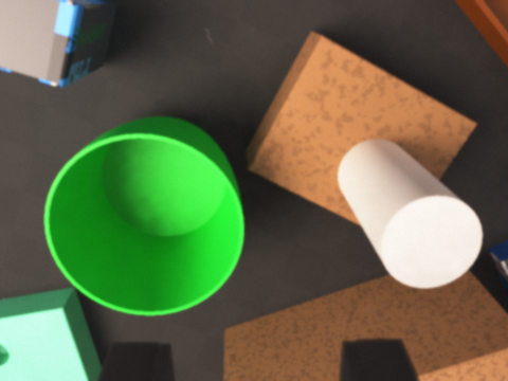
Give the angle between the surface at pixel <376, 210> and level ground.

90°

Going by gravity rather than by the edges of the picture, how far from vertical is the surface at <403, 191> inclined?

0°

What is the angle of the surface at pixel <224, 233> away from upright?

7°

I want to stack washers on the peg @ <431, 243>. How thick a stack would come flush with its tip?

5.9 cm

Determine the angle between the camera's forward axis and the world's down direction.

20°

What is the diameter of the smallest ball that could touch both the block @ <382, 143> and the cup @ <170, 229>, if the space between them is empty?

0.6 cm

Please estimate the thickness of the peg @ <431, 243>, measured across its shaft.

2.7 cm

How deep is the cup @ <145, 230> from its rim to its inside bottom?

5.1 cm

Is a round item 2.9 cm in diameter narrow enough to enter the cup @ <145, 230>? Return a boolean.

true

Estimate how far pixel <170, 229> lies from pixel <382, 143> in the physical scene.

9.8 cm

